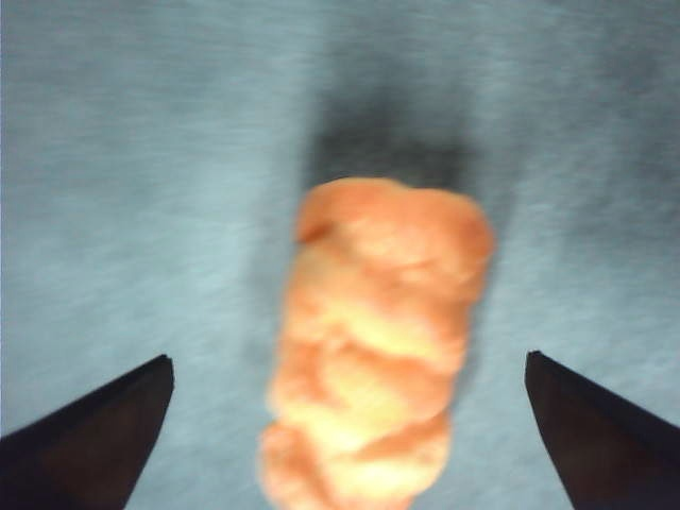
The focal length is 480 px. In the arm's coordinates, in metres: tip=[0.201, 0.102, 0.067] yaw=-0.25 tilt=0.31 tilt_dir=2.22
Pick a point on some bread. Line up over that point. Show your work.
Bread: at (372, 352)
Where the gripper would land: (357, 360)
Offset right in the picture ≈ 0.004 m
Offset up in the picture ≈ 0.002 m
Picture right, in the arm's axes = (cos(yaw), sin(yaw)) = (cos(-0.25), sin(-0.25)) = (0.969, -0.247)
Picture up, in the arm's axes = (-sin(yaw), cos(yaw)) = (0.247, 0.969)
Move = offset right × picture right + offset up × picture up = 0.004 × (0.969, -0.247) + 0.002 × (0.247, 0.969) = (0.004, 0.001) m
Target = tip + move = (0.201, 0.102) + (0.004, 0.001) = (0.205, 0.103) m
Length of the move = √(0.004² + 0.001²) = 0.004 m
Lined up before the move (within 0.02 m)? 0.004 < 0.02, so yes
